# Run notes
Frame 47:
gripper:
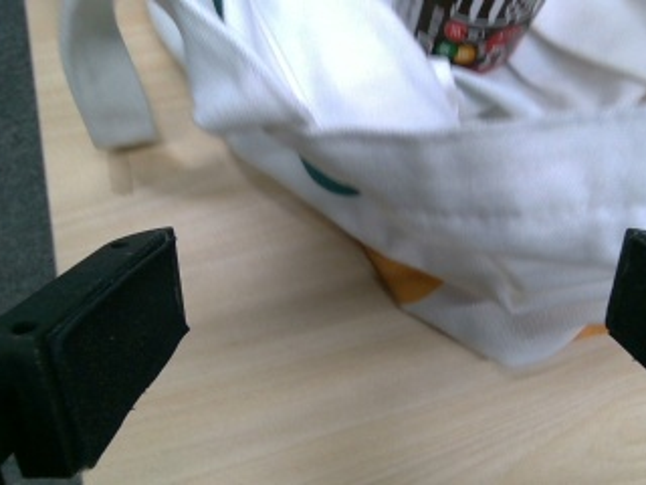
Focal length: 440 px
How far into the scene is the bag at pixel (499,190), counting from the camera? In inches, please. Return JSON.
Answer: {"result_in": 4}
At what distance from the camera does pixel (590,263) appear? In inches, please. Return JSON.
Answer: {"result_in": 4}
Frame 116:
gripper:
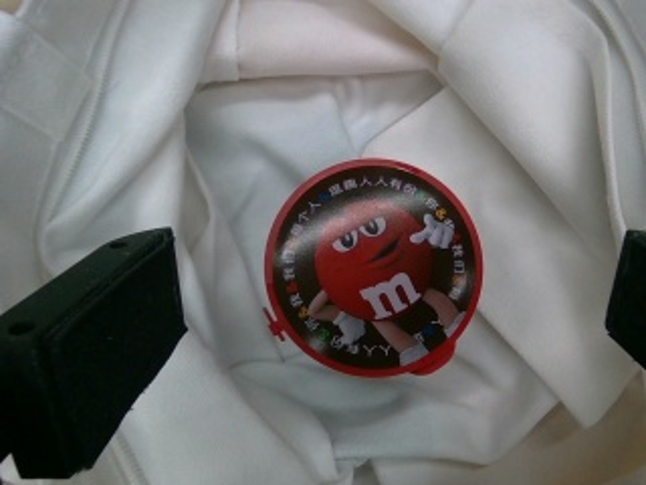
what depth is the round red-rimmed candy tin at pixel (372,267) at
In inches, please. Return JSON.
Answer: {"result_in": 5}
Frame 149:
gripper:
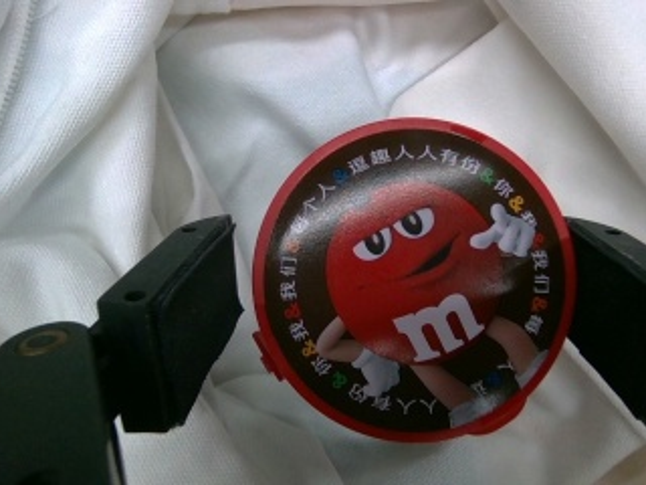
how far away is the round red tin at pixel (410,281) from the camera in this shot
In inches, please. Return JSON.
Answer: {"result_in": 3}
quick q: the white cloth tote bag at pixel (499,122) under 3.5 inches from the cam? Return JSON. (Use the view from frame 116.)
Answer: {"result": false}
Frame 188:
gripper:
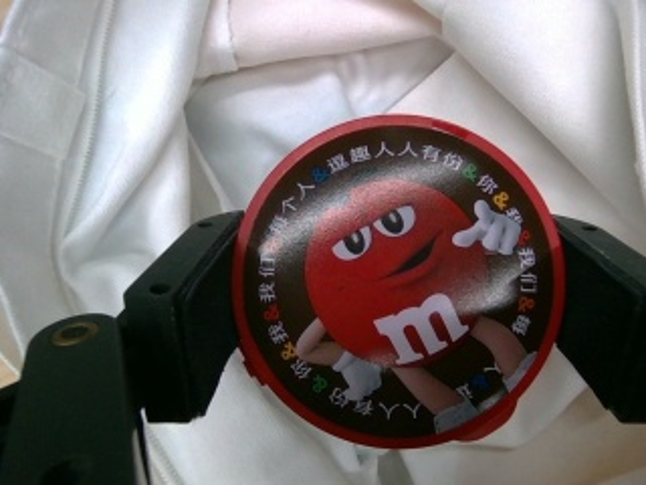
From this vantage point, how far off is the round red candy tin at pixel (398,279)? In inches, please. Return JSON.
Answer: {"result_in": 3}
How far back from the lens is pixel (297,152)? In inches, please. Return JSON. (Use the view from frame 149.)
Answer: {"result_in": 6}
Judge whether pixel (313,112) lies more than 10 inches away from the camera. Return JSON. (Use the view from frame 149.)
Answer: {"result": false}
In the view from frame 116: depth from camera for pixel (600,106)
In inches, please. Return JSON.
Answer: {"result_in": 6}
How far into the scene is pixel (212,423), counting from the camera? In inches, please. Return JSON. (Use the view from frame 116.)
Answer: {"result_in": 6}
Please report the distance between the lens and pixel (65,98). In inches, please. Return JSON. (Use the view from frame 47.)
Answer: {"result_in": 9}
